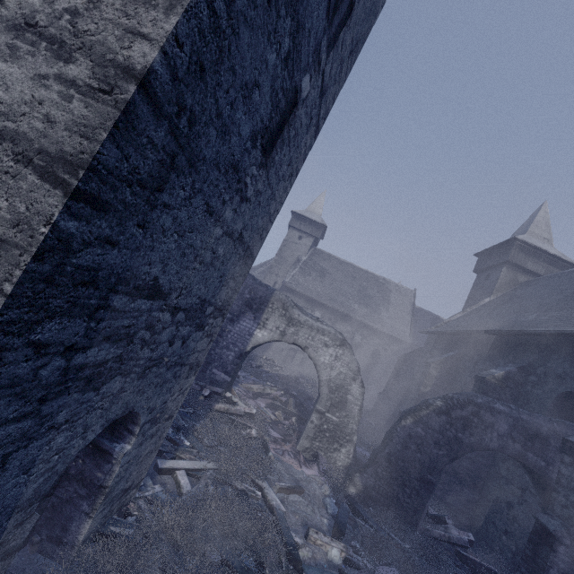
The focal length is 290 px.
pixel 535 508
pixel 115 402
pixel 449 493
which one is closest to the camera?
pixel 115 402

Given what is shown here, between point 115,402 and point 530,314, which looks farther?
point 530,314

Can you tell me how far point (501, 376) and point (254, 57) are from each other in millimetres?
12566

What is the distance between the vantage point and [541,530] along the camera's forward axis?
6.23 meters

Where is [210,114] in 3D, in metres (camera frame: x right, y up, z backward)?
(-0.52, 1.16, -1.94)

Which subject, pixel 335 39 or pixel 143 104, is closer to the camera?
pixel 143 104

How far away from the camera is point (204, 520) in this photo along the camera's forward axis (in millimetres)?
4332

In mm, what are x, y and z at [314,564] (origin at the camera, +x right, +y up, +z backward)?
(464, -4704, -4863)

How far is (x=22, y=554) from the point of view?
3066 mm

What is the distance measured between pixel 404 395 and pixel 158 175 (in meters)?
20.5

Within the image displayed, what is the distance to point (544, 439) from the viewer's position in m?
7.25

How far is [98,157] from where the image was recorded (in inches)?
51.8

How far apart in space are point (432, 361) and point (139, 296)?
617 inches

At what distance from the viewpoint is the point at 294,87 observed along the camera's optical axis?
3.07 metres

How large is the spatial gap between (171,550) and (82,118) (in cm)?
478

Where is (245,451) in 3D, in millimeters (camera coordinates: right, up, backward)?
(-992, -3913, -6824)

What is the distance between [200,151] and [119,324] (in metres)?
1.35

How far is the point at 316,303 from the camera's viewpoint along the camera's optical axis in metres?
28.3

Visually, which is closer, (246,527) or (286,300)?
(246,527)

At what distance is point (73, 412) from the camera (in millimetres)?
1978

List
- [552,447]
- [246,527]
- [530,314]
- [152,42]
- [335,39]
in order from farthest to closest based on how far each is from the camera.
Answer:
[530,314], [552,447], [246,527], [335,39], [152,42]

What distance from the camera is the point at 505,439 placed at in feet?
24.1

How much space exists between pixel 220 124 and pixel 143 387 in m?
2.49
